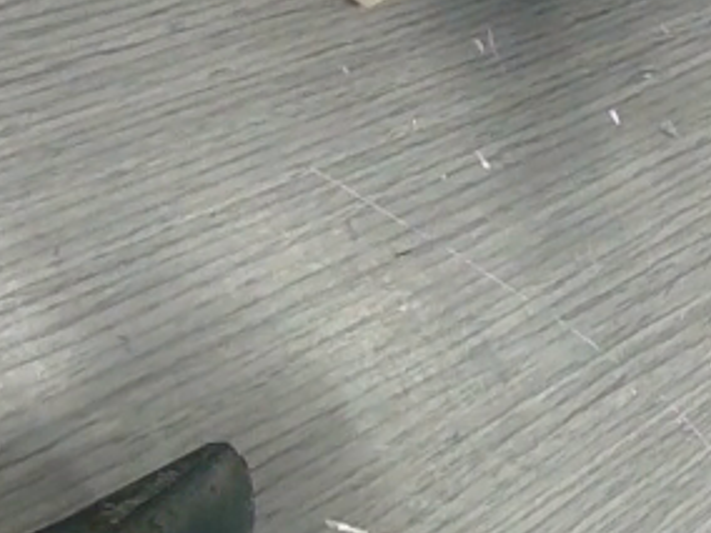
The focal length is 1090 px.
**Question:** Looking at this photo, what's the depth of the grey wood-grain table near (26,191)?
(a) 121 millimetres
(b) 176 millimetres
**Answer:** (b) 176 millimetres

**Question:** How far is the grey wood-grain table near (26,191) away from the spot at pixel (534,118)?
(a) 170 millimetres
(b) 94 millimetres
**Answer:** (b) 94 millimetres

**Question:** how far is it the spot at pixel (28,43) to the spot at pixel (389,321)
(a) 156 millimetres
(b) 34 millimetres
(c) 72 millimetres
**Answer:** (c) 72 millimetres

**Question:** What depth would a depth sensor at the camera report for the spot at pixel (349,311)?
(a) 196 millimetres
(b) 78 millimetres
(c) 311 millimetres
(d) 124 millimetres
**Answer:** (a) 196 millimetres

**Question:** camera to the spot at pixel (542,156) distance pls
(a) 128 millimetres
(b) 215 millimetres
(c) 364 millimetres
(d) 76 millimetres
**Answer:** (b) 215 millimetres

